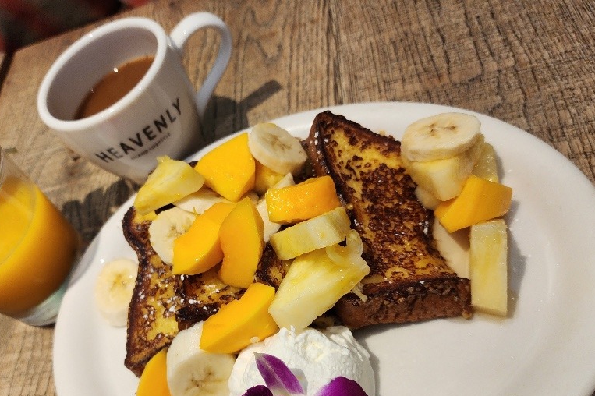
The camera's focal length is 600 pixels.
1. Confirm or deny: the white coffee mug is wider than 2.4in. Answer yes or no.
yes
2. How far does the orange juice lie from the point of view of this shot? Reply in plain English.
Roughly 12.0in from the viewpoint.
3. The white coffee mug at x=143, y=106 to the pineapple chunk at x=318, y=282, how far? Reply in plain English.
It comes to 5.4in.
